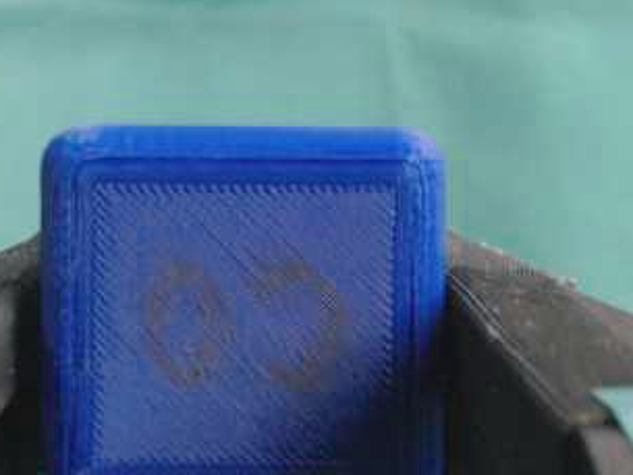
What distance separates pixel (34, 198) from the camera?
53.3 centimetres
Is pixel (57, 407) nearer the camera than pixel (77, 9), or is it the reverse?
Pixel (57, 407)
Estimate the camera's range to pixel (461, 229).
54.5 centimetres
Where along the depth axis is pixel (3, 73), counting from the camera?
56.9 centimetres
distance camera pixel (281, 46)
59.2 centimetres
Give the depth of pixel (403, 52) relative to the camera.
59.7 centimetres
